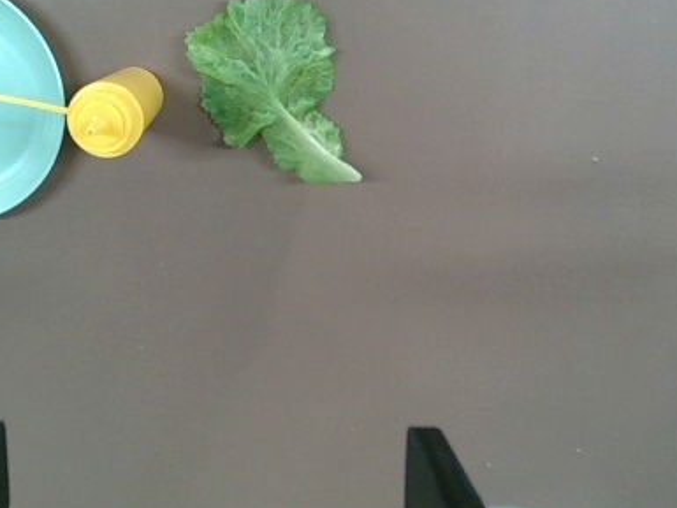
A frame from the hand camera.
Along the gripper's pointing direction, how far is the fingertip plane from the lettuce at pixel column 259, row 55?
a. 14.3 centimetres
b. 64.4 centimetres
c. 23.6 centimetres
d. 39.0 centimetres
d.
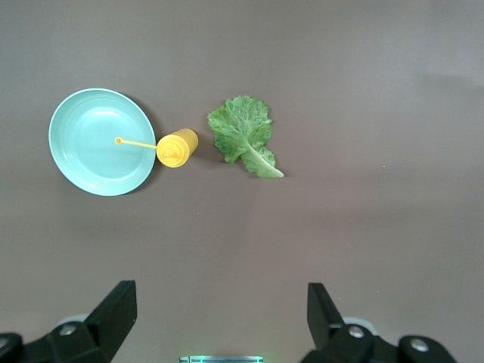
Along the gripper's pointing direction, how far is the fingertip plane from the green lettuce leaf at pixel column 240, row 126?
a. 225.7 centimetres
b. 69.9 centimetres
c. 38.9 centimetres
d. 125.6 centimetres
c.
